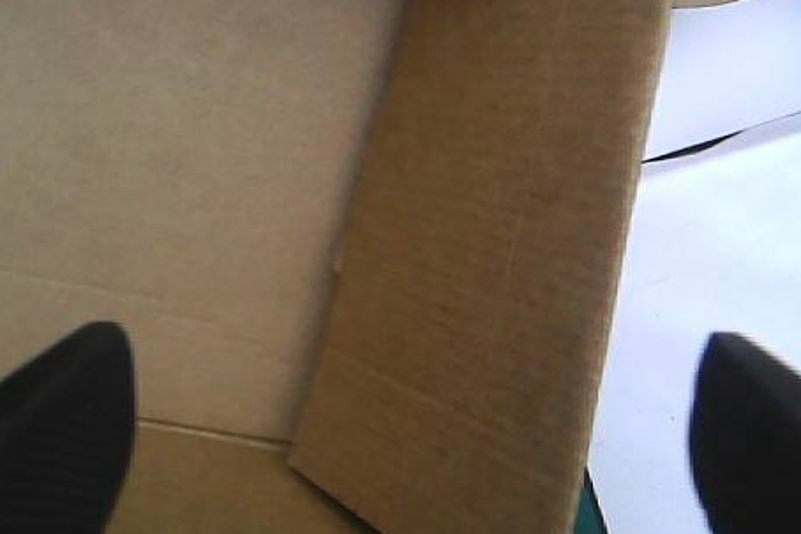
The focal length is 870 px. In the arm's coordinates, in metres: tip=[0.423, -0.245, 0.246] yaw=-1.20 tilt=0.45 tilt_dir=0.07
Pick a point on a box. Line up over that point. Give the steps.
Box: pixel (119, 51)
Where the gripper would land: (336, 293)
Offset right in the image ≈ -0.071 m
Offset up in the image ≈ 0.077 m
Image right, in the arm's axes = (cos(yaw), sin(yaw)) = (cos(-1.20), sin(-1.20)) = (0.362, -0.932)
Image up, in the arm's axes = (-sin(yaw), cos(yaw)) = (0.932, 0.362)
Move = offset right · image right + offset up · image up = -0.071 · (0.362, -0.932) + 0.077 · (0.932, 0.362) = (0.046, 0.094) m
Target = tip + move = (0.423, -0.245) + (0.046, 0.094) = (0.469, -0.151) m
Length of the move = √(0.046² + 0.094²) = 0.105 m
Already lined up (within 0.02 m)? 0.105 ≥ 0.02, so no
